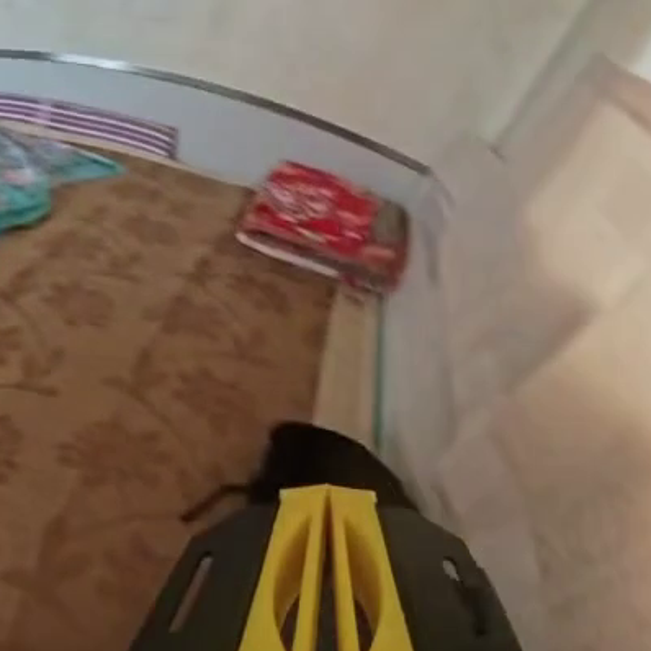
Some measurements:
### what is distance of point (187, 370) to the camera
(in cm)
104.9 cm or so.

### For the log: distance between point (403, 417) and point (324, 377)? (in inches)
About 10.0 in.

